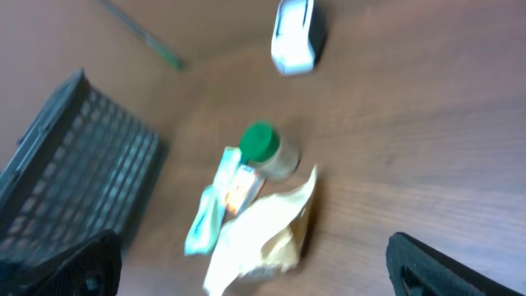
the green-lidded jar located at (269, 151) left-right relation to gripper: right
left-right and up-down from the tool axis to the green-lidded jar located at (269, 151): 0.4 inches right, 3.9 inches down
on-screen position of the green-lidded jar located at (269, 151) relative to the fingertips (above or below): above
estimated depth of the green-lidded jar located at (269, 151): 15.6 inches
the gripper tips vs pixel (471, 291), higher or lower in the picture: higher
